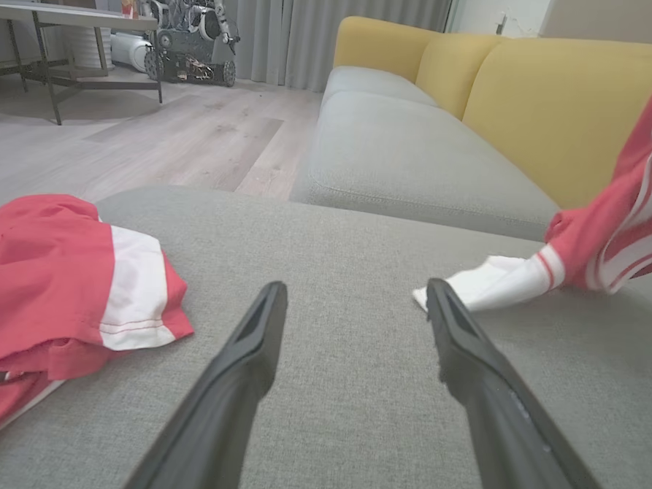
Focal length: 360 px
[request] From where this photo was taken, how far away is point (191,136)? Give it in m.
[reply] around 1.810 m
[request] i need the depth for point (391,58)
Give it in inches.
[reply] around 101.0 in
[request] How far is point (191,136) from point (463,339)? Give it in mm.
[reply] around 1940 mm
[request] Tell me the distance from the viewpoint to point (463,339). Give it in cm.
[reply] around 7.7 cm
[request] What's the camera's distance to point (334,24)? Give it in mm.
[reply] around 3251 mm
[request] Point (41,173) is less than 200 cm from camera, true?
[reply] yes
